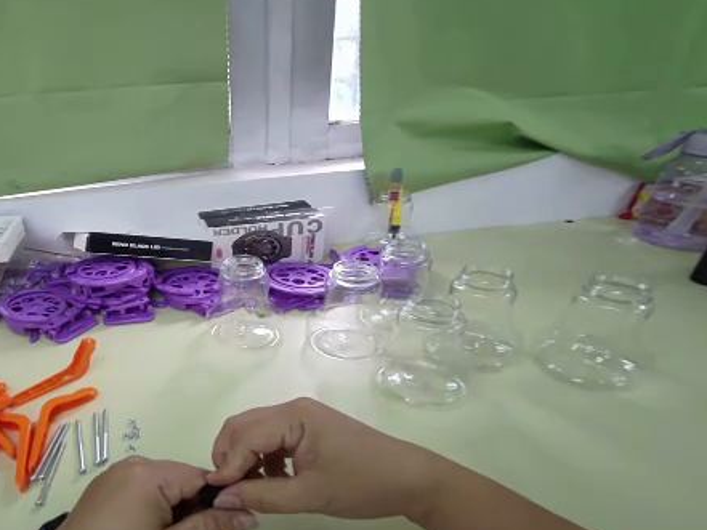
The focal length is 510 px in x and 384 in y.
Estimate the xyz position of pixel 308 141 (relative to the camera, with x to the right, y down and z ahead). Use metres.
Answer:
(-0.061, -0.234, 0.741)

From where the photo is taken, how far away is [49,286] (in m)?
0.558

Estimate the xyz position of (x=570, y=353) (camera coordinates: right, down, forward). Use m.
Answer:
(0.169, 0.097, 0.538)

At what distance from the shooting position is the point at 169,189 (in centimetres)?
62.5

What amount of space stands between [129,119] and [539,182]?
60.3 cm

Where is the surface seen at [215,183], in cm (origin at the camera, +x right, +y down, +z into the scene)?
(-17.1, -13.8, 64.2)

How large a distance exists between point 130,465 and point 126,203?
439 mm

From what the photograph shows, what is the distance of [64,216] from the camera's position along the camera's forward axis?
0.566 m

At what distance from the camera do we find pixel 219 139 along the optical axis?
2.091 ft

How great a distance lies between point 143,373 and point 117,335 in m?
0.082

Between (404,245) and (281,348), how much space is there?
0.943 feet

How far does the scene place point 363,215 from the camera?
0.746 m

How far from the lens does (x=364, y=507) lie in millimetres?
296

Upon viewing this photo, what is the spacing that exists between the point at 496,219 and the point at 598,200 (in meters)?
0.156

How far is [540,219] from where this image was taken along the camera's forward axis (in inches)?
36.12

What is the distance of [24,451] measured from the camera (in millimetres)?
346

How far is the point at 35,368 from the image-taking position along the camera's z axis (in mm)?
448

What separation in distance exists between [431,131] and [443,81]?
8.3 cm
